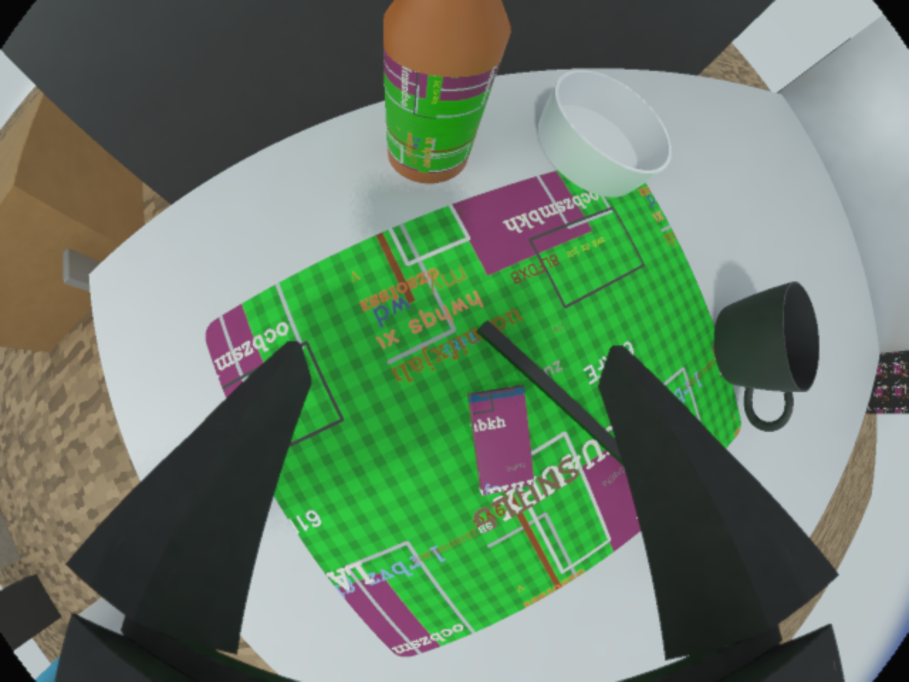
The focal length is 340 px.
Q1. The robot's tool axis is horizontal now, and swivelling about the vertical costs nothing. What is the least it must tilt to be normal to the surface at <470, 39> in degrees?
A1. Approx. 29°.

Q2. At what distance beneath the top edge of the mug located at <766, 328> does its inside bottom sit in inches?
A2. Approx. 3.2 inches.

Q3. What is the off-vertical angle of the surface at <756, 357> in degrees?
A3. Approx. 4°.

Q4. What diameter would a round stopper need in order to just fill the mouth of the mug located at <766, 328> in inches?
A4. Approx. 3.7 inches.

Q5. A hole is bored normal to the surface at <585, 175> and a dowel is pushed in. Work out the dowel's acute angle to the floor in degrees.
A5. Approx. 4°.

